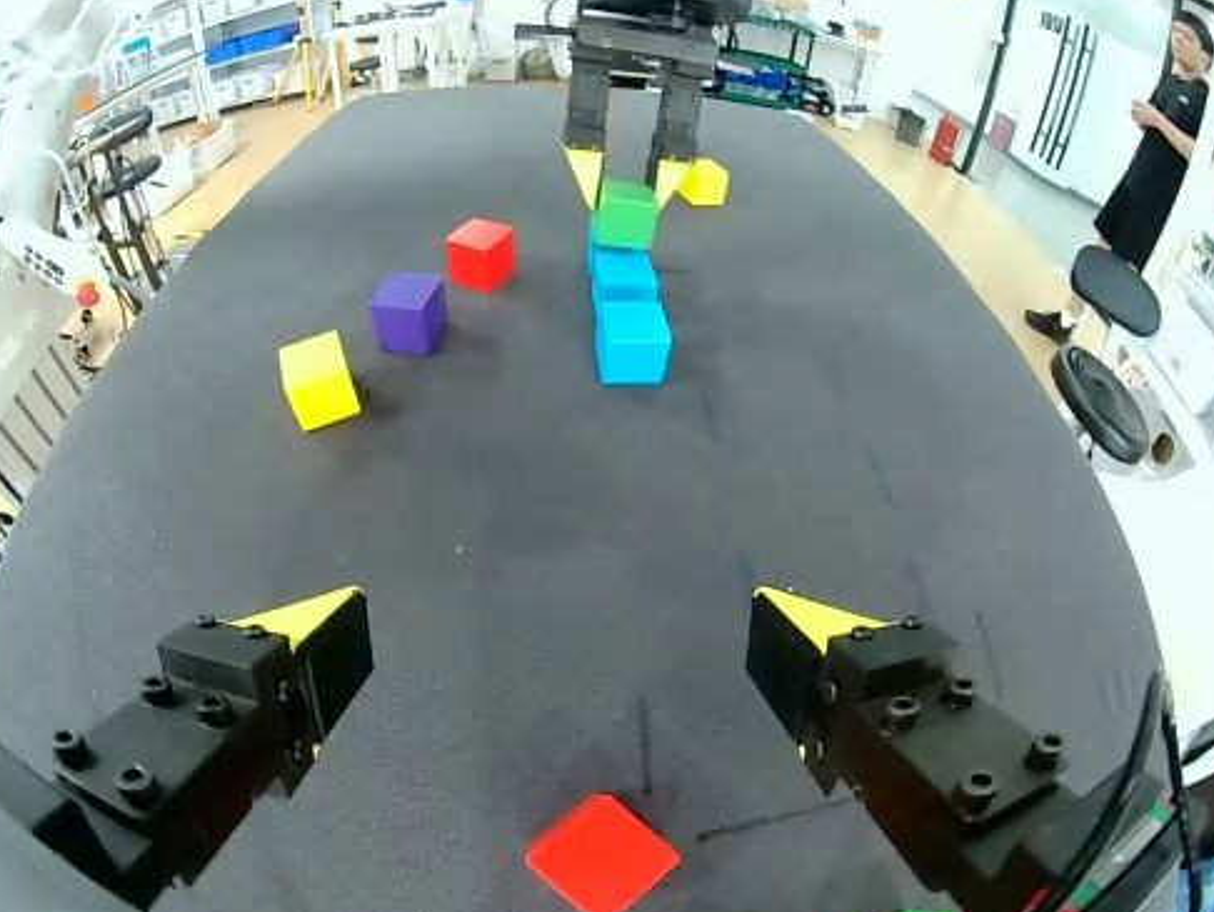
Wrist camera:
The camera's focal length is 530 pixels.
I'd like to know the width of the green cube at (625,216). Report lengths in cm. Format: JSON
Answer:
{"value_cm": 3.3}
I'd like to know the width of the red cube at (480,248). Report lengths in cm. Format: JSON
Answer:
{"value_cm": 4.0}
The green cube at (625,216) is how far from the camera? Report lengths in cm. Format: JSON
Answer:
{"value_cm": 26.5}
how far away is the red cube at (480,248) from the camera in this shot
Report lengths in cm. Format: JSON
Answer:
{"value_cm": 28.2}
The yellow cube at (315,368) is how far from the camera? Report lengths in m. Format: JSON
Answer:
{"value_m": 0.212}
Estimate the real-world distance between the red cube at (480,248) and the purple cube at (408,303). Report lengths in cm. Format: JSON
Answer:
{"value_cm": 6.1}
